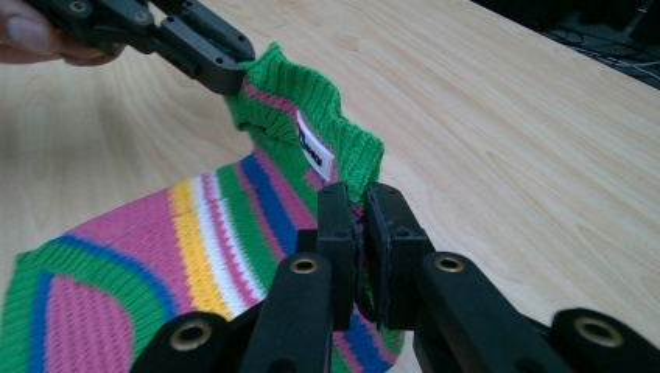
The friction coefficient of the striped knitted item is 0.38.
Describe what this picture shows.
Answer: Black grippers are holding the green ribbed edge of a colourful striped knitted item, with a person's fingers visible in the top left corner.
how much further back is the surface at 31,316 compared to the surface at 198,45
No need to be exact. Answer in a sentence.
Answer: The offset in depth of the surface at 31,316 relative to the surface at 198,45 is 27 mm.
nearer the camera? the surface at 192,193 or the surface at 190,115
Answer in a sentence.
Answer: Looking at the surface at 192,193 and the surface at 190,115, the camera sits closer to the surface at 192,193.
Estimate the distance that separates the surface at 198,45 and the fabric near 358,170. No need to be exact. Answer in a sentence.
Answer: distance from the surface at 198,45 to the fabric near 358,170 is roughly 101 mm
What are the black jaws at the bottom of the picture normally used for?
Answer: They are used to grip and hold objects.
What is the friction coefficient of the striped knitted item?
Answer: It is 0.38.
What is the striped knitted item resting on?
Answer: It is resting on a light wooden surface.
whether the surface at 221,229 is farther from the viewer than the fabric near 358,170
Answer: Yep.
